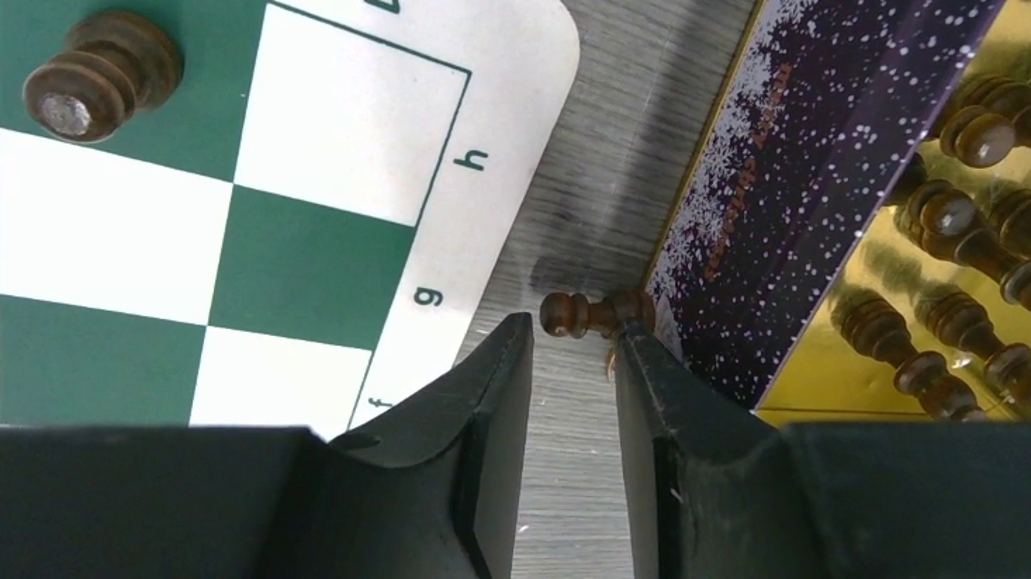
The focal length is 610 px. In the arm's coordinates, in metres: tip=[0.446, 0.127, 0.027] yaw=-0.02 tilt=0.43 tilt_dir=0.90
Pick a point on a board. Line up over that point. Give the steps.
Board: at (248, 249)
Where the gripper would land: (570, 323)
Error right in the image ≈ -0.068 m
Error up in the image ≈ 0.026 m
Image right, in the arm's axes = (cos(yaw), sin(yaw)) = (cos(-0.02), sin(-0.02)) = (1.000, -0.020)
Image up, in the arm's axes = (-sin(yaw), cos(yaw)) = (0.020, 1.000)
Move = error right × image right + error up × image up = -0.068 × (1.000, -0.020) + 0.026 × (0.020, 1.000) = (-0.067, 0.027) m
Target = tip + move = (0.446, 0.127) + (-0.067, 0.027) = (0.379, 0.154) m
Length of the move = √((-0.067)² + 0.027²) = 0.072 m
Lined up already (within 0.02 m)? 0.072 ≥ 0.02, so no
